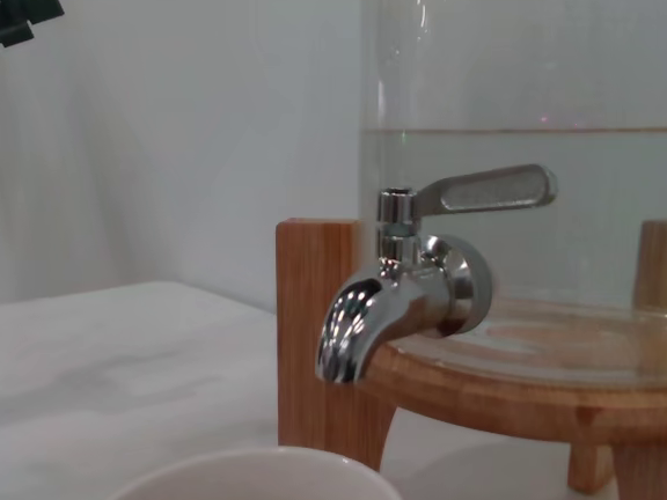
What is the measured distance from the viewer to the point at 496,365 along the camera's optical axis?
0.729ft

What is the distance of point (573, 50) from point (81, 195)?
82.0cm

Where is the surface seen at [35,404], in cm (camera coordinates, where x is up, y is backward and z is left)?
(-9.9, -45.8, 19.0)

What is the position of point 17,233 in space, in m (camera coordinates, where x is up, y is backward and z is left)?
(0.025, -1.080, 0.475)

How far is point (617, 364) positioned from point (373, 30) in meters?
0.137

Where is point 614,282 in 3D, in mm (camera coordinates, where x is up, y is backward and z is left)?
(-10, -215, -87)

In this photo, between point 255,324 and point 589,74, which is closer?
point 589,74

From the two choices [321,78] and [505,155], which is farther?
[321,78]

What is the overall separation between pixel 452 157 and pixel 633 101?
56mm

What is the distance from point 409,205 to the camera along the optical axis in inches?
7.89

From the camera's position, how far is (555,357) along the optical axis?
218 millimetres

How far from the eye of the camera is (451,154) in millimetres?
216

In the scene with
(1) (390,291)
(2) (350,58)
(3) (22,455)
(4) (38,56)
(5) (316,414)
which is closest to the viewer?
(1) (390,291)

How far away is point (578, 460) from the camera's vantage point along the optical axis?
34.3 centimetres

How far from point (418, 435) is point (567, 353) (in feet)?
0.684

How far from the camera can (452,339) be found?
0.750 ft

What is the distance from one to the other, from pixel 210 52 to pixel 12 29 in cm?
31.3

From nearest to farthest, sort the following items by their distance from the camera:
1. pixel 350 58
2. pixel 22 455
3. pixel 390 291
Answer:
pixel 390 291, pixel 22 455, pixel 350 58

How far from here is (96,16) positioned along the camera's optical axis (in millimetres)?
826

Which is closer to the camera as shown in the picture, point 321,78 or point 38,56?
point 321,78

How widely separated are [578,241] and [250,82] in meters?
0.470

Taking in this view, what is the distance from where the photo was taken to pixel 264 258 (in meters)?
0.660

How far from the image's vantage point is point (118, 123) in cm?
82.7
